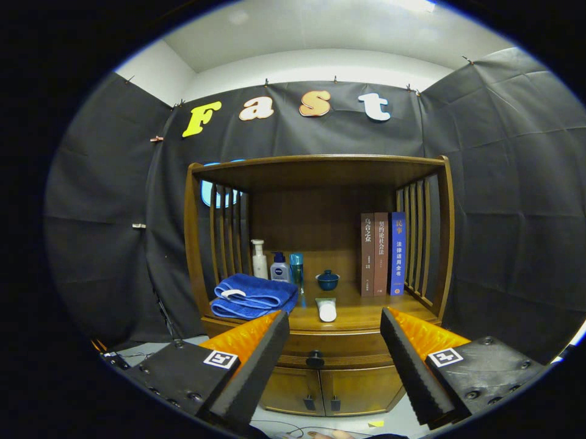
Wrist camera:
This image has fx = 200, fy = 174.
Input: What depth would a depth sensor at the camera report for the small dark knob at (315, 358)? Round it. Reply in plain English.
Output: Roughly 0.29 m from the viewpoint.
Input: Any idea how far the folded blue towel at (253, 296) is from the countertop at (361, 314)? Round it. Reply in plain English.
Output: 0.26 m
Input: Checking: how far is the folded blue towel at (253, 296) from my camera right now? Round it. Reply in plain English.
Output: It's about 0.42 m away.
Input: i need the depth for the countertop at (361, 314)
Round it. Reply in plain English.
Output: Depth: 0.39 m.
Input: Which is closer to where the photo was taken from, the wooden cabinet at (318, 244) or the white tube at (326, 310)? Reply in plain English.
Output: The white tube, it seems.
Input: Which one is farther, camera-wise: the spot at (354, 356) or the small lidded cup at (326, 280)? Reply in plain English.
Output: The small lidded cup at (326, 280) is more distant.
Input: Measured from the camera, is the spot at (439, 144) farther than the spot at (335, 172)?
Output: Yep
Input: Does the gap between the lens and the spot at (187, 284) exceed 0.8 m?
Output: Yep
